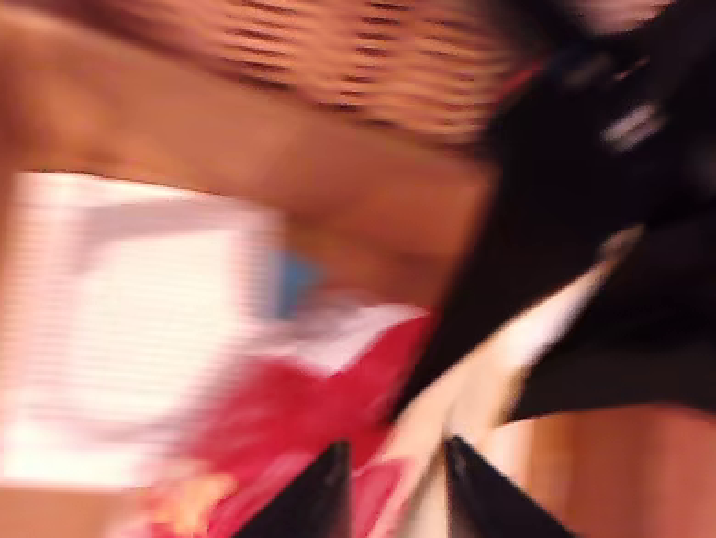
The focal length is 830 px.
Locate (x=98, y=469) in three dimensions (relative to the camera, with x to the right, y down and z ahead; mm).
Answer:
(-77, 59, 246)

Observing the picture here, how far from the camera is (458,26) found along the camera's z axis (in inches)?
8.12

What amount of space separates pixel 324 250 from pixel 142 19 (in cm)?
9.4

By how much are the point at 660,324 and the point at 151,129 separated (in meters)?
0.170

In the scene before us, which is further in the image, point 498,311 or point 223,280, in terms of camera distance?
point 223,280

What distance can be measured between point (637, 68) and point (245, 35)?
119mm

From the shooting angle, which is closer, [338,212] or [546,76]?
[546,76]

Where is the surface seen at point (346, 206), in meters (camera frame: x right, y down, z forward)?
(-0.004, -0.021, 0.273)

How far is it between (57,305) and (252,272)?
0.062 meters

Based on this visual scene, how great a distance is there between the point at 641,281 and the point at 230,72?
0.133m

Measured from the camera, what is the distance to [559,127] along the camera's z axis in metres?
0.142

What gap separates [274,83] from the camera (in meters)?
0.240

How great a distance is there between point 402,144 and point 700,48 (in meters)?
0.112

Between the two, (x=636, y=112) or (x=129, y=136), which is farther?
(x=129, y=136)

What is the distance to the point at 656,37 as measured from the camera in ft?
0.473

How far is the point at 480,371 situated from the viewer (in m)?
0.172

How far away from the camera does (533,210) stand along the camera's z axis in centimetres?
14.5

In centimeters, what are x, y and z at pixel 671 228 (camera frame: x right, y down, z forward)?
(5.4, -0.7, 14.4)

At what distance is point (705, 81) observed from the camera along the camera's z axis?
5.20 inches

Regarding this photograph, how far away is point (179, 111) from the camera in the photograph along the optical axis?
249 mm

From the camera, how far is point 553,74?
142 mm
